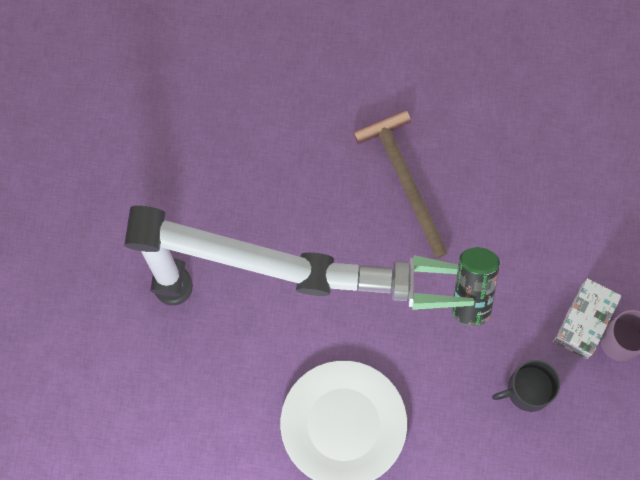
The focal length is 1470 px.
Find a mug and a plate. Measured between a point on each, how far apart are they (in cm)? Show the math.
Mug: at (532, 386), depth: about 272.0 cm
Plate: at (343, 422), depth: about 270.8 cm
Offset across the image: about 35.6 cm
Depth offset = 272.0 - 270.8 = 1.2 cm
Straight-line distance = sqrt(offset across the image^2 + depth offset^2) = sqrt(35.6^2 + 1.2^2) = 35.6 cm
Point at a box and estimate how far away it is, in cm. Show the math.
Location: (587, 319)
Edges: (571, 351), (602, 287)
Size in the image = sqrt((602 - 571)^2 + (351 - 287)^2) = 71 px
True size: about 13.0 cm
Distance = focal length * true size / size in the image = 1470 * 13.0 / 71 = 269.2 cm
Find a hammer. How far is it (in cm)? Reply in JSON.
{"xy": [403, 173], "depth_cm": 278.9}
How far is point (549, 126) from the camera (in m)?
2.833
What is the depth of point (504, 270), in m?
2.772
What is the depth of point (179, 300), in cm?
273.1
